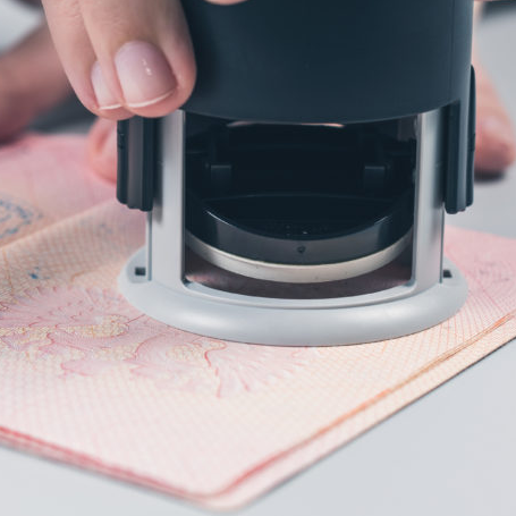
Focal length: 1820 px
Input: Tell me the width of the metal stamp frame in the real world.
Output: 5.3 cm
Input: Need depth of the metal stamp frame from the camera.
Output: 28.6 cm
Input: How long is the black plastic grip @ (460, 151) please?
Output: 2.3 cm
